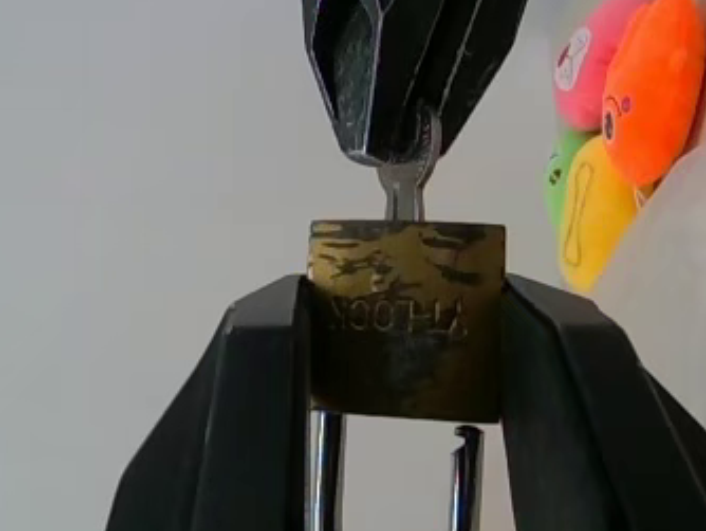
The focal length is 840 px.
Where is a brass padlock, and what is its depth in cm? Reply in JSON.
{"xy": [404, 290], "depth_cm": 10.1}
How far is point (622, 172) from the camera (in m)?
0.462
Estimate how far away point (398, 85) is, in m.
0.089
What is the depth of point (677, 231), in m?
0.323
